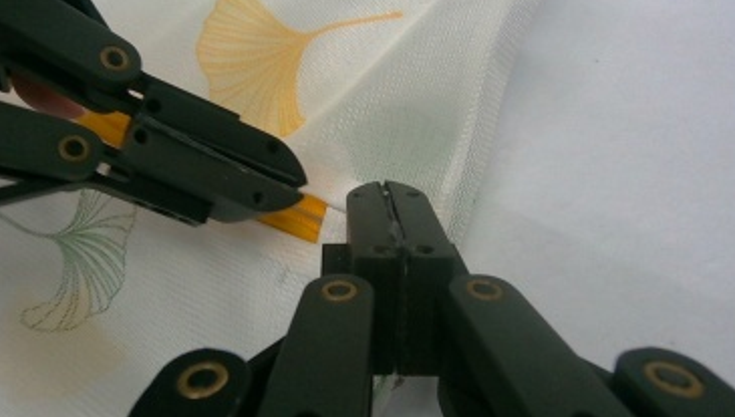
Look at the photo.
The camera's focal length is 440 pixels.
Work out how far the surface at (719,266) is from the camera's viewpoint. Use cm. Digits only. 9.2
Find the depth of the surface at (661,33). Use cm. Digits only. 11.3
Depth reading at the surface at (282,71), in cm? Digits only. 13.6
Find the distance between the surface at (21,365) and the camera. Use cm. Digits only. 12.4
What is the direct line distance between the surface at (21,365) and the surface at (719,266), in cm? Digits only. 17.9
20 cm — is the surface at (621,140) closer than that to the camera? Yes.
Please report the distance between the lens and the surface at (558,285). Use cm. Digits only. 9.7
